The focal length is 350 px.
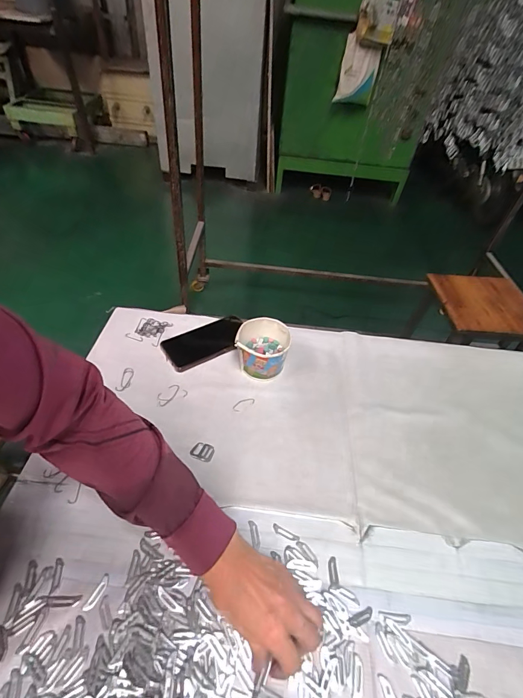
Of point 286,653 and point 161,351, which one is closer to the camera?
point 286,653

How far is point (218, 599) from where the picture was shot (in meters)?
0.32

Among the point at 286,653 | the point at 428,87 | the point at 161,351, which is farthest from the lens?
the point at 428,87

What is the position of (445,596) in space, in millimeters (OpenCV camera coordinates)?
(221, 298, 421)

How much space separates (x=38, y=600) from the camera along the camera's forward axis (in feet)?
1.25

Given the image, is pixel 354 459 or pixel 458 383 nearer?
pixel 354 459

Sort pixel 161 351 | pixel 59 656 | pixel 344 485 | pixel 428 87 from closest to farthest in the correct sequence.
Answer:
pixel 59 656 → pixel 344 485 → pixel 161 351 → pixel 428 87

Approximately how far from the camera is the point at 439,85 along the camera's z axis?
1.38m

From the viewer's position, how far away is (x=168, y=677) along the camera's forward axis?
343 millimetres

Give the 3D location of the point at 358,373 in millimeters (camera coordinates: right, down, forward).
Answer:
(182, 46, 657)

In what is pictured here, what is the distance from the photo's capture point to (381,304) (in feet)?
6.94

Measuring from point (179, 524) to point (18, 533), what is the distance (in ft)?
0.80

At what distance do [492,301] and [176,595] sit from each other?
4.294 feet

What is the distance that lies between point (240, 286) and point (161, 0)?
1442 millimetres

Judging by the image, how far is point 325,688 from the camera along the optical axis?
0.35 meters

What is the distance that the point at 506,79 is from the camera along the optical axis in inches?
47.89

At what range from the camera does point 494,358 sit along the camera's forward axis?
2.412 ft

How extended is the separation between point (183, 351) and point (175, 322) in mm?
91

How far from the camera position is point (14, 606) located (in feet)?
1.24

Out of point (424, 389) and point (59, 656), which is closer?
point (59, 656)

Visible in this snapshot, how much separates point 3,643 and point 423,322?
151.2 centimetres

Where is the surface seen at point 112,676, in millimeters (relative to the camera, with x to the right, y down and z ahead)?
(-146, 320, 342)

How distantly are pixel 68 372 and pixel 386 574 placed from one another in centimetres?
43.0
